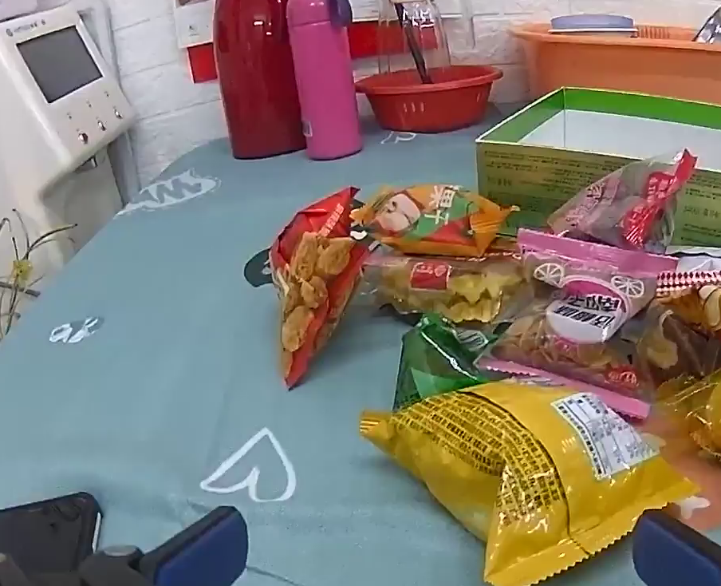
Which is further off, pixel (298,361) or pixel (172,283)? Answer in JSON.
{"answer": "pixel (172,283)"}
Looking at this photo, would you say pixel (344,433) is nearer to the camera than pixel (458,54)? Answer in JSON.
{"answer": true}
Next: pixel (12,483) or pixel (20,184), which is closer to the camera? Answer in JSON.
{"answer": "pixel (12,483)"}
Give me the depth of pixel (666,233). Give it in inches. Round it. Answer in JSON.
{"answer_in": 11}
